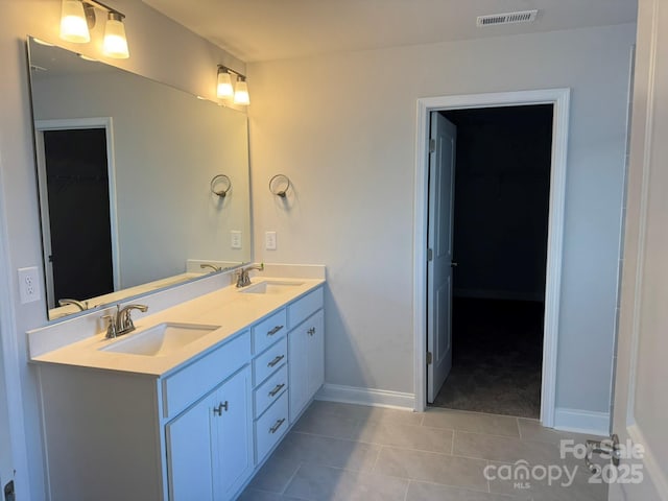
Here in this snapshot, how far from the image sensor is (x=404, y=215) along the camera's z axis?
3154 mm

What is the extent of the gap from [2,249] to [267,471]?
5.66 ft

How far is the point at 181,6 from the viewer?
235cm

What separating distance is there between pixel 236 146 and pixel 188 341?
5.00ft

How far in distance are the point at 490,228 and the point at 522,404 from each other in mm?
3535

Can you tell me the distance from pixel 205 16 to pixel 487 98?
172cm

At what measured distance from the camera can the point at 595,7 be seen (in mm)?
2406

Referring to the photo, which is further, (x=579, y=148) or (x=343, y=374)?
(x=343, y=374)

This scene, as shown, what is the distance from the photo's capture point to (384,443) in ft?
9.37

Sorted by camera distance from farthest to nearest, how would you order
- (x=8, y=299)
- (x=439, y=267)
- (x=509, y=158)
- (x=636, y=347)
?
(x=509, y=158) > (x=439, y=267) > (x=8, y=299) > (x=636, y=347)

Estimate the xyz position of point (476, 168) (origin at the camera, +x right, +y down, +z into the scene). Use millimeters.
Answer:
(1954, -1124, 6418)

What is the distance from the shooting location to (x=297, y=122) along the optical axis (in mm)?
3293

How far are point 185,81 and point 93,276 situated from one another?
4.19 feet

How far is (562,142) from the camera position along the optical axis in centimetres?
280

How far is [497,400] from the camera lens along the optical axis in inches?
135

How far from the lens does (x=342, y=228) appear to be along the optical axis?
3291mm

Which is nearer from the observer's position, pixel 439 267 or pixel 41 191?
pixel 41 191

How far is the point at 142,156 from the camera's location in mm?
2402

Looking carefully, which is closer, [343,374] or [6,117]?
[6,117]

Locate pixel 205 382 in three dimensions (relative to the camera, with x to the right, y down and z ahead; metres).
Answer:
(-0.53, 0.54, 1.92)

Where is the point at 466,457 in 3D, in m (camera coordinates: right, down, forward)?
(0.76, 1.19, 2.70)

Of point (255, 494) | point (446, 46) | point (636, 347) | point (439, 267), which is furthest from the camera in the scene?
point (439, 267)

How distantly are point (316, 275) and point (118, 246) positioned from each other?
146cm
